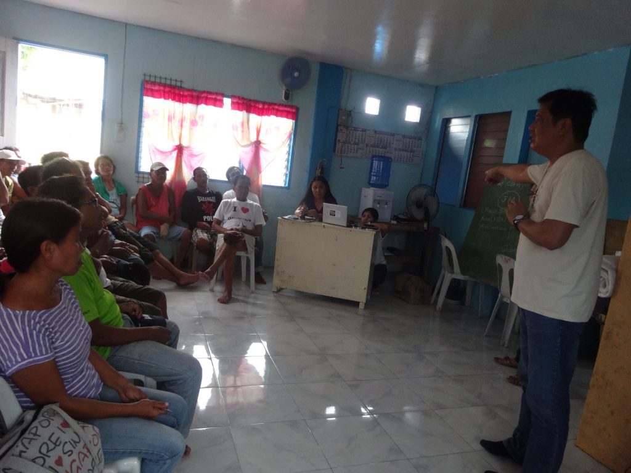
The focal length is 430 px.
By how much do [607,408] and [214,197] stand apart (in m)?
4.09

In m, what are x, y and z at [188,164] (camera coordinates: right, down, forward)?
(-1.47, -0.84, 4.99)

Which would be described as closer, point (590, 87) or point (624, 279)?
point (624, 279)

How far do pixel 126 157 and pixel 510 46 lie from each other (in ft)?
13.4

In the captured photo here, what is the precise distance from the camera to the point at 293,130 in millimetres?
5395

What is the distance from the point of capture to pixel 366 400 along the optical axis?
8.28 ft

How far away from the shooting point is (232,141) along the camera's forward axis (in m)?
5.15

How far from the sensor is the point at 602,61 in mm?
3617

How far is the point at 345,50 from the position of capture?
464cm

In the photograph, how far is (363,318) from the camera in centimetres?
400

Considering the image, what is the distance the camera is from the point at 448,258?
4480mm

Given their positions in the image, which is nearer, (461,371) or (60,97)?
(461,371)

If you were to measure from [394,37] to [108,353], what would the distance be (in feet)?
11.9

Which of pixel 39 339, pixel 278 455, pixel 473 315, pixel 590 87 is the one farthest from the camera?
pixel 473 315

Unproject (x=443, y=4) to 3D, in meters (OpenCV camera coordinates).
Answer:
(0.92, -1.68, 3.09)

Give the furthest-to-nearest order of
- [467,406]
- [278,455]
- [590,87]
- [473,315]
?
1. [473,315]
2. [590,87]
3. [467,406]
4. [278,455]

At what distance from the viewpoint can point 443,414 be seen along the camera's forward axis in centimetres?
248

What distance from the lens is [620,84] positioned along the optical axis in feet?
11.3

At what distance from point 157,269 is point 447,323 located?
9.00 ft

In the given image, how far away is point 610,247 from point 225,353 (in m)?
3.11

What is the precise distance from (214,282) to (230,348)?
4.64 ft

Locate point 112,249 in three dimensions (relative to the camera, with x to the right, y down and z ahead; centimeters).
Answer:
(-140, 9, 295)

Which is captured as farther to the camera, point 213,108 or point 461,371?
point 213,108
